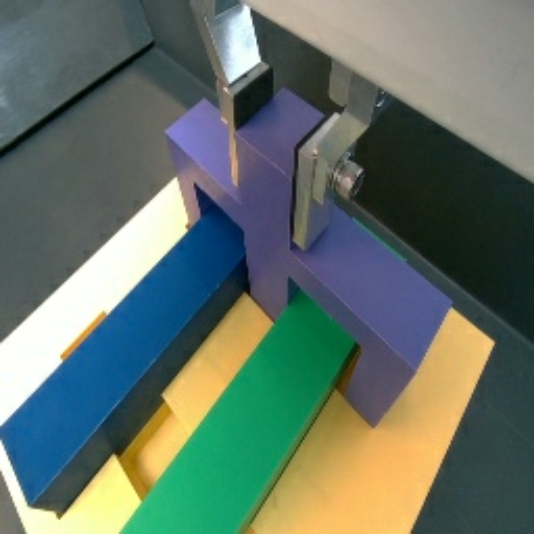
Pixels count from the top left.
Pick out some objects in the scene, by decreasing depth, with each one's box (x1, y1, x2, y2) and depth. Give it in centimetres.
1. wooden board: [0, 179, 188, 423], 20.5 cm
2. wooden board: [121, 294, 271, 496], 18.8 cm
3. wooden board: [252, 311, 492, 534], 16.6 cm
4. blue block: [0, 207, 248, 513], 16.2 cm
5. green block: [123, 294, 355, 534], 14.5 cm

